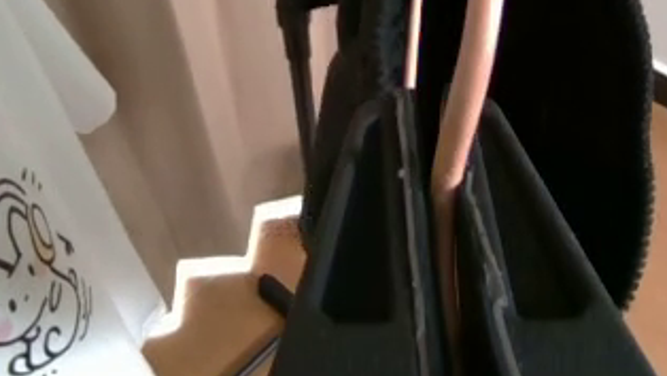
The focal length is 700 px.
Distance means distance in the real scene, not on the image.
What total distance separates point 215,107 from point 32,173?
462 millimetres

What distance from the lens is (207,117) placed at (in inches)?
41.37

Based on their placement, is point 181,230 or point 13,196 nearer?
point 13,196

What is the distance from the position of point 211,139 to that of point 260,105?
0.15 metres

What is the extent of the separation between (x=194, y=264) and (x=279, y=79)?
0.41 meters

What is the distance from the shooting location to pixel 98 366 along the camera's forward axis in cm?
72.1

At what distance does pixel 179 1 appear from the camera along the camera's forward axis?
87.8 centimetres

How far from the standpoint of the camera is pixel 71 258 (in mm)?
683

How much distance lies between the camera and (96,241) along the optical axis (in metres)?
0.79

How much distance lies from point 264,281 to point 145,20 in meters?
0.64

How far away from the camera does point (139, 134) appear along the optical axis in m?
1.04

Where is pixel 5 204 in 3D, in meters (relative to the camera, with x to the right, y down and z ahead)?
(-0.261, 0.012, 0.577)

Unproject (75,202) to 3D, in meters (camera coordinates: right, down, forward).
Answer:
(-0.259, 0.014, 0.726)

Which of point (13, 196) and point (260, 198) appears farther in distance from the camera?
point (260, 198)

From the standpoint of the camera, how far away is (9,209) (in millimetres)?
580

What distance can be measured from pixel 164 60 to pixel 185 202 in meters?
0.33

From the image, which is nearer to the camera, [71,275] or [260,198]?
[71,275]

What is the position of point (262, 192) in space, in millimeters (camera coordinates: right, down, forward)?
(-137, 6, 1408)

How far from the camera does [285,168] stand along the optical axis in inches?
54.70

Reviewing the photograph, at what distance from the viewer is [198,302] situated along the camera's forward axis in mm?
1366

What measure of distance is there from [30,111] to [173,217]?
588 mm
